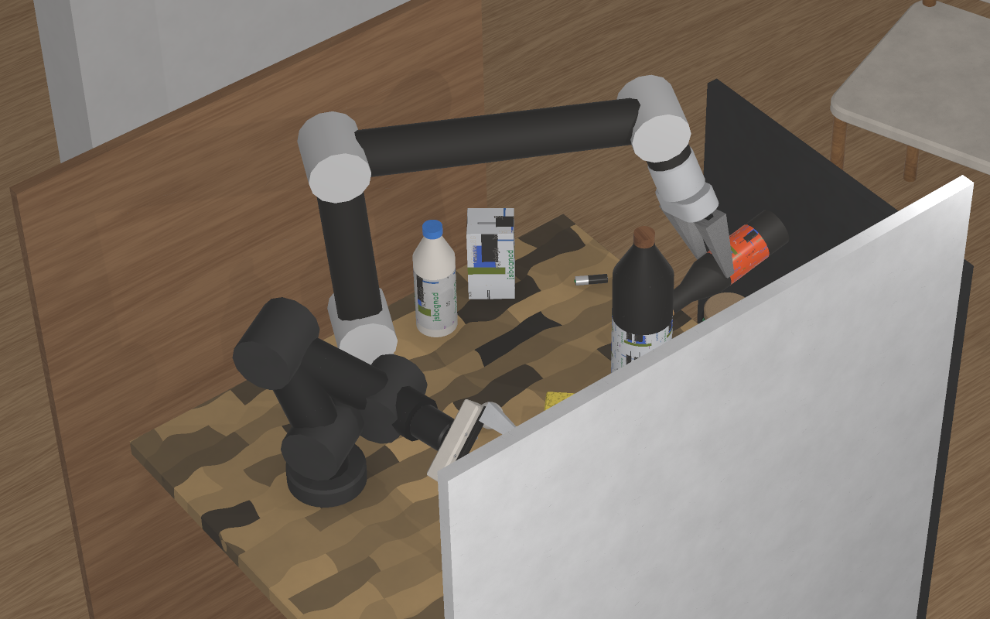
- depth at the box at (490,253) (metres): 4.08
- depth at the spot at (398,335) (metres): 4.09
- depth at the bottle at (743,256) (metres): 3.99
- depth at the spot at (729,270) (metres): 3.97
- depth at the spot at (889,525) (metres): 3.77
- depth at the spot at (292,408) (metres): 3.74
